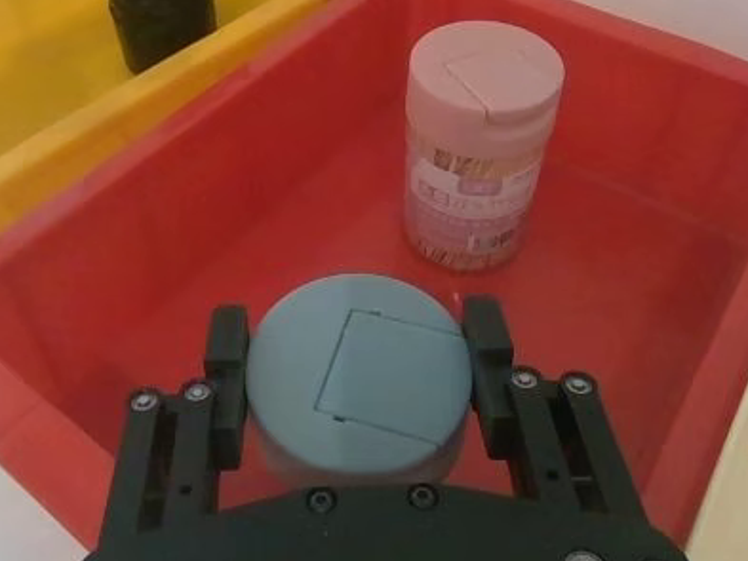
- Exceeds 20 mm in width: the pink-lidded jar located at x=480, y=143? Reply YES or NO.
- YES
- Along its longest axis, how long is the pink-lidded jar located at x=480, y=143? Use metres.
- Best guess, 0.089 m.
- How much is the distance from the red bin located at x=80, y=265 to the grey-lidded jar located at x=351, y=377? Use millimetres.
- I'd say 104 mm.
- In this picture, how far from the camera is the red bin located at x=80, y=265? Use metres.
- That's 0.226 m.
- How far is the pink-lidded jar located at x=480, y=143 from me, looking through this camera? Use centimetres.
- 23.4 cm.
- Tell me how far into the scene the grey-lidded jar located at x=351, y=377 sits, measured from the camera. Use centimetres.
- Its depth is about 16.1 cm.
